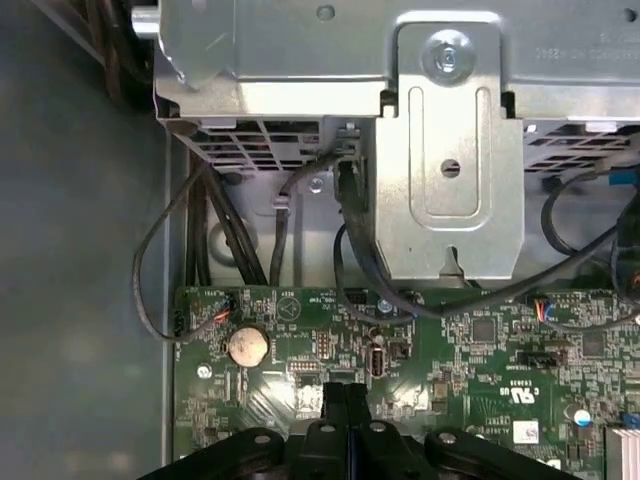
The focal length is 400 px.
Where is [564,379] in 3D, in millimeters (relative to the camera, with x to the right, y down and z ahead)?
(130, 71, 206)

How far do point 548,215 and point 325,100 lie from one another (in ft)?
0.44

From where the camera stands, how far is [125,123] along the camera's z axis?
16.1cm

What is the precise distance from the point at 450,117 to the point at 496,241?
0.04m

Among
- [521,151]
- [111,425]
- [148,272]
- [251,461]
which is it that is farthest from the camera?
[148,272]

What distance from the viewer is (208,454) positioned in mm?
95

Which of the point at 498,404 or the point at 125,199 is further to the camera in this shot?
the point at 498,404

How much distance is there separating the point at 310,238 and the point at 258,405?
0.305 ft

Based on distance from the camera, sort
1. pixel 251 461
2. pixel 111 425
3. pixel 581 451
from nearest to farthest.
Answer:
1. pixel 251 461
2. pixel 111 425
3. pixel 581 451

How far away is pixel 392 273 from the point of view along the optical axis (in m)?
0.13

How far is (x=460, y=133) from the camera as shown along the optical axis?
0.13 m

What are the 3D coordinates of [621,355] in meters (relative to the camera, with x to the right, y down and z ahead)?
(0.160, 0.058, 0.206)

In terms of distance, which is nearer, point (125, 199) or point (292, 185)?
point (125, 199)

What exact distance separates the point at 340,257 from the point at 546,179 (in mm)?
128

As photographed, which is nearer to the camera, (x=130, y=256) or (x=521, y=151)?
(x=521, y=151)

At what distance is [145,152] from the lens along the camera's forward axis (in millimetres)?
180

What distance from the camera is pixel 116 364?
0.15 metres

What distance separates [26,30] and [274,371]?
6.68 inches

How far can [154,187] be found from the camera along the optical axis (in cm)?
18.9

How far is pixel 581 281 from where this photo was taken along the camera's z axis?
0.714 ft

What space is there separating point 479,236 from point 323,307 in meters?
0.10

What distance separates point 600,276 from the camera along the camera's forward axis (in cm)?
21.6

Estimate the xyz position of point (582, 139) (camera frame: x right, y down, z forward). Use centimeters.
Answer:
(10.4, -4.1, 15.4)
